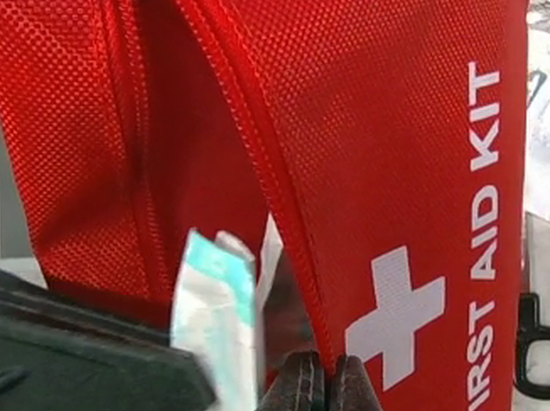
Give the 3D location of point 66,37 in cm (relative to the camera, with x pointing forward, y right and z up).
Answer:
(12.6, -3.6, 2.9)

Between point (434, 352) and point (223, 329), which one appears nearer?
point (223, 329)

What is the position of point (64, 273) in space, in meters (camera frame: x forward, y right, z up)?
(0.156, -0.047, -0.016)

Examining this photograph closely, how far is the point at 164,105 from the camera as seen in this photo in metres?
0.140

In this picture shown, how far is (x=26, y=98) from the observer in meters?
0.132

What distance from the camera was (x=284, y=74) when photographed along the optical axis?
120mm

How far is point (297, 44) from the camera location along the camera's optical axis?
12.2 cm

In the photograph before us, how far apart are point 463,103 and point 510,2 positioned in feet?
0.100

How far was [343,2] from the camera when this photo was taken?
0.427 ft

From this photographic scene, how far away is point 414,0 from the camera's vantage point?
14.0 centimetres

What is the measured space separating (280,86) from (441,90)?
0.047 metres

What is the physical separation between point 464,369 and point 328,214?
3.16 inches

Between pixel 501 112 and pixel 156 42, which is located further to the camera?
pixel 501 112

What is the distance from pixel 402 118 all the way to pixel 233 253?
0.152ft

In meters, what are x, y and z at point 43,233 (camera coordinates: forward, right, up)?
(0.151, -0.050, -0.006)

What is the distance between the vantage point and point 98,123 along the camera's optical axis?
0.445ft

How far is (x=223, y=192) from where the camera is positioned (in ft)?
0.515

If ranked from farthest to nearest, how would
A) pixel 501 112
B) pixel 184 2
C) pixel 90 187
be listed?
pixel 501 112, pixel 90 187, pixel 184 2

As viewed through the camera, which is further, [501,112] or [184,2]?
[501,112]

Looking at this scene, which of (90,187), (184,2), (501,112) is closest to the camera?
(184,2)

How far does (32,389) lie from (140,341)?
0.023 m

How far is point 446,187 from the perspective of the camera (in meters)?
0.156

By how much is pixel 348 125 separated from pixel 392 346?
0.056 meters
